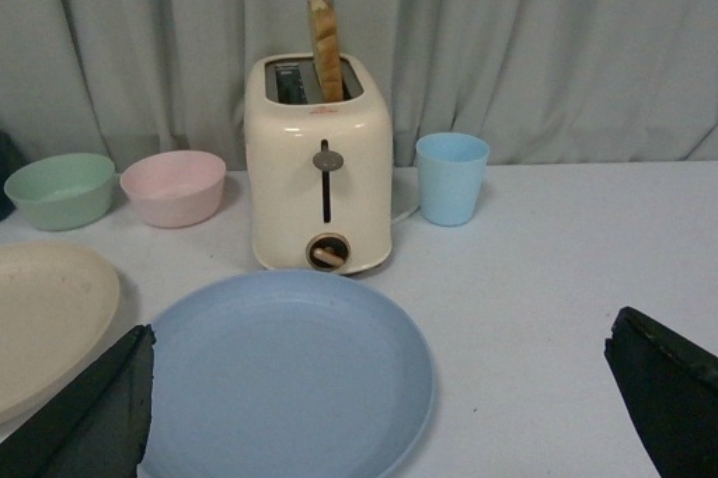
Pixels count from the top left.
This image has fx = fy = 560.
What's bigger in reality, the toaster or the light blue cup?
the toaster

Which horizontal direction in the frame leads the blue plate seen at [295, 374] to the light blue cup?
right

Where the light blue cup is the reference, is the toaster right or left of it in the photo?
left

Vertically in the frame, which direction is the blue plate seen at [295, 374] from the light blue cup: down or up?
down

